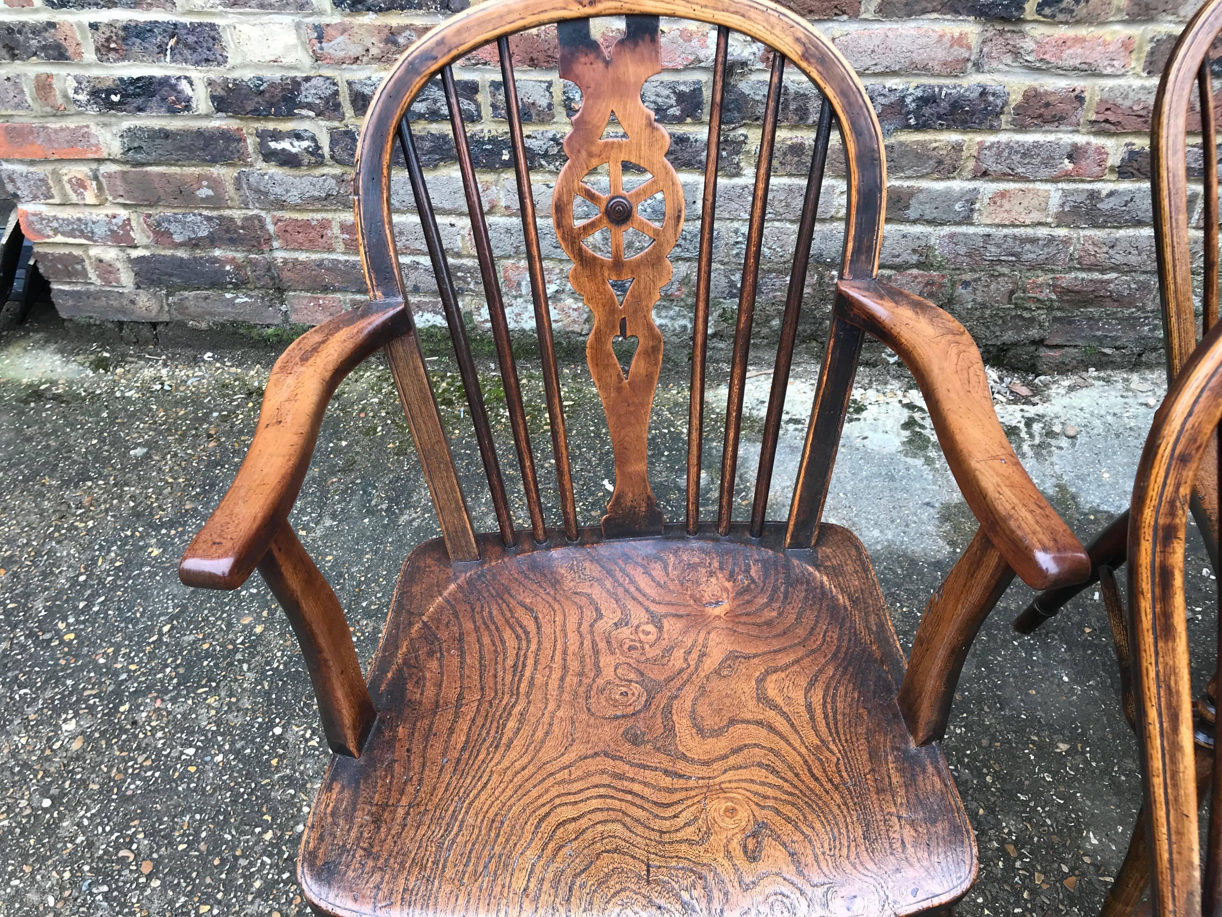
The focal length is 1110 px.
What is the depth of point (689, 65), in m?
1.62
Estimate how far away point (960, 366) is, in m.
0.90
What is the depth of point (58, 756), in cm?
139.6
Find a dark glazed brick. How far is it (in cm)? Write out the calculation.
Pixel: (276, 97)
Endpoints: (208, 94), (338, 99)
Size in the image = sqrt((338 - 208)^2 + (99 - 94)^2) = 130 px
True size: about 20.2 cm
Distance from the camera = focal length * true size / size in the image = 1110 * 20.2 / 130 = 172.5 cm
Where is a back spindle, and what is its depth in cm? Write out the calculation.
Pixel: (705, 279)
Endpoints: (691, 532), (720, 26)
Size in the image = sqrt((720 - 691)^2 + (532 - 26)^2) = 507 px
True size: about 50.0 cm
Distance from the camera = focal length * true size / size in the image = 1110 * 50.0 / 507 = 109.5 cm
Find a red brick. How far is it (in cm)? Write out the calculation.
Pixel: (1057, 52)
Endpoints: (980, 49), (1132, 53)
Size in the image = sqrt((1132 - 980)^2 + (53 - 49)^2) = 152 px
True size: about 21.5 cm
Distance from the camera = focal length * true size / size in the image = 1110 * 21.5 / 152 = 157.0 cm
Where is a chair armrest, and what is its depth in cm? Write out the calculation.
Pixel: (970, 429)
Endpoints: (875, 280), (1063, 583)
Size in the image = sqrt((1063 - 875)^2 + (583 - 280)^2) = 357 px
True size: about 27.4 cm
Distance from the camera = focal length * true size / size in the image = 1110 * 27.4 / 357 = 85.2 cm
